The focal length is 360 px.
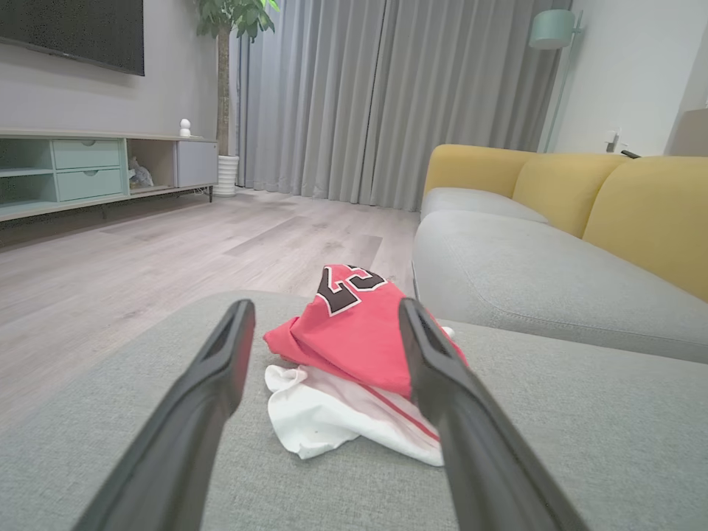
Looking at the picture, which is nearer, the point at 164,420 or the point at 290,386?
the point at 164,420

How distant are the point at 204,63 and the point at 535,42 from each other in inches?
104.01

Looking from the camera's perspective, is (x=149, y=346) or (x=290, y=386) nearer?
(x=290, y=386)

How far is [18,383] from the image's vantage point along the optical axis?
738 mm

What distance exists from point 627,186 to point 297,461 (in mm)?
1554

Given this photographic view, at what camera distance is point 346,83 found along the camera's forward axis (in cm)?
352.3

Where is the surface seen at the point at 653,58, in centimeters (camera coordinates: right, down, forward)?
(146.0, -101.2, 184.2)

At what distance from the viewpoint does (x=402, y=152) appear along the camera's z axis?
11.876ft

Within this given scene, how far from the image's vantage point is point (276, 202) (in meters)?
3.265

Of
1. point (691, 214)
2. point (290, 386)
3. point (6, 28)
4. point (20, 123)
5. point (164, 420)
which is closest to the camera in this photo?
point (164, 420)

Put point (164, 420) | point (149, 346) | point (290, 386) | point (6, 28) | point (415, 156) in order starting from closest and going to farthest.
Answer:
point (164, 420), point (290, 386), point (149, 346), point (6, 28), point (415, 156)

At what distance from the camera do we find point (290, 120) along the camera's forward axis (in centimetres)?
369.1

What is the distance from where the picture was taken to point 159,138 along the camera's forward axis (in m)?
2.197

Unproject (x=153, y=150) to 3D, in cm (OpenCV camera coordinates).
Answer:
(-135.6, -78.8, 236.5)

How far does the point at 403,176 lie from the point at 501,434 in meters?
3.755

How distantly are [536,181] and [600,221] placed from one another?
0.850 metres

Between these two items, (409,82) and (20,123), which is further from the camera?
(409,82)

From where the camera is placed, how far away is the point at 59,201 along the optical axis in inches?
62.27

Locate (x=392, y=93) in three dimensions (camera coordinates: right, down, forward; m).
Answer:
(0.362, -1.622, 3.492)

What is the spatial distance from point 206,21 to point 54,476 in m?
3.570

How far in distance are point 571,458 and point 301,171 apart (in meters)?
3.800

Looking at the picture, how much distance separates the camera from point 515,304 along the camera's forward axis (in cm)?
66.1

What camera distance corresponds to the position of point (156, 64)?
247.7cm
